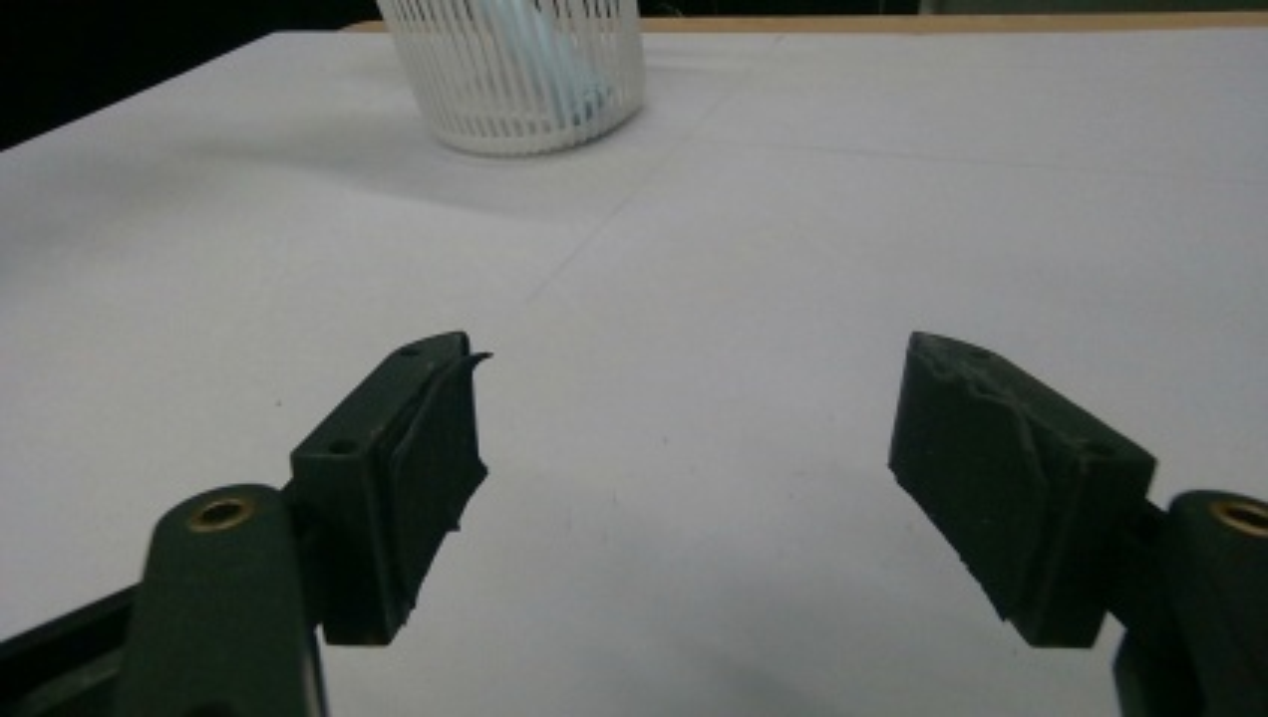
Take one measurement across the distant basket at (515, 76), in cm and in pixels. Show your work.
Physical size ~ 11.9 cm
Opposite edges: (408, 79), (644, 79)
Size in the image = 644 - 408 = 236 px
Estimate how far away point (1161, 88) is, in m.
0.277
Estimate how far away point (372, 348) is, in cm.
23.1
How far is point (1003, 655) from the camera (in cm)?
12.8
